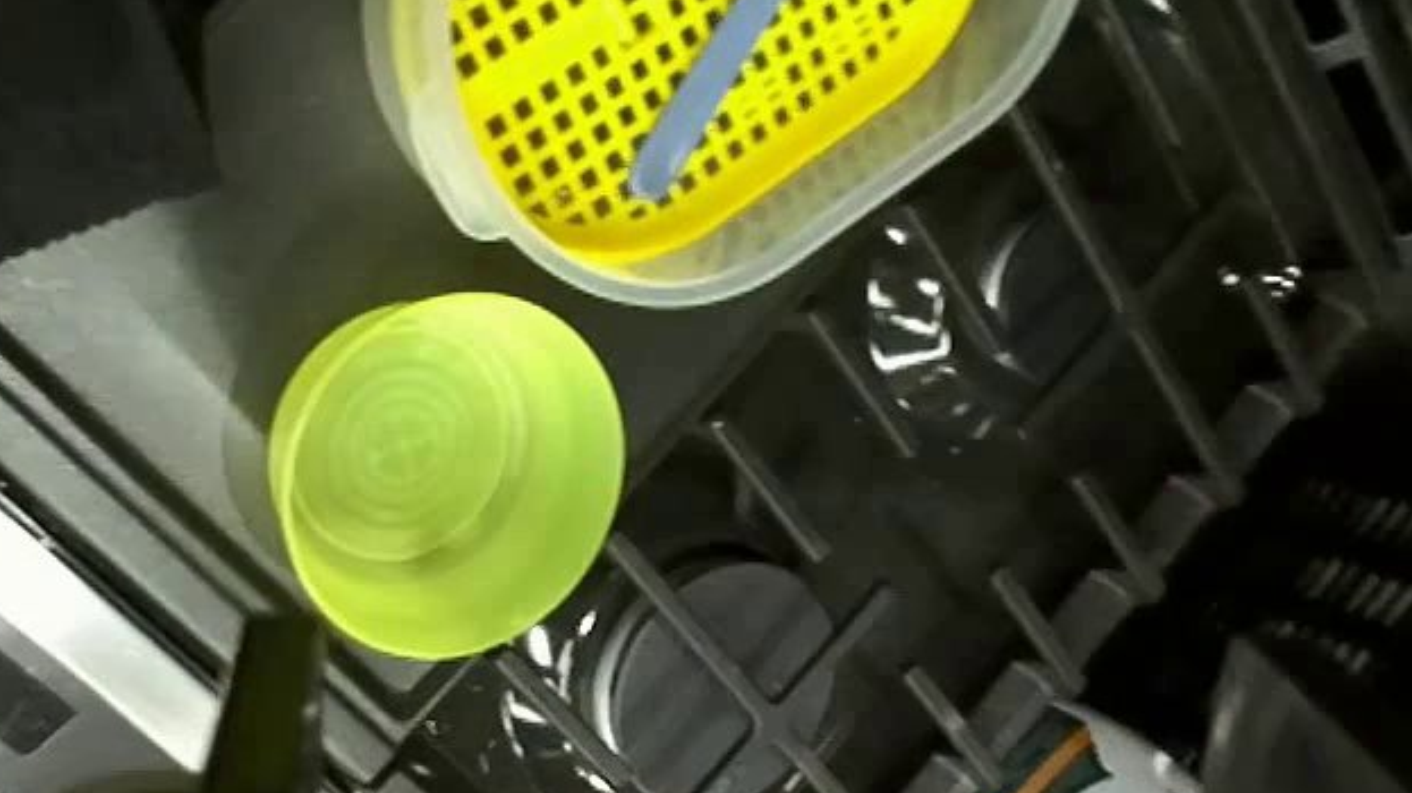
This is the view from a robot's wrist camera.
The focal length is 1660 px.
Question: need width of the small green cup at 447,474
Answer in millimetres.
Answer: 120 millimetres

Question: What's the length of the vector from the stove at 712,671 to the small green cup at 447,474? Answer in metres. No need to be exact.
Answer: 0.18 metres

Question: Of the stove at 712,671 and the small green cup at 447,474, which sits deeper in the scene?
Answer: The stove

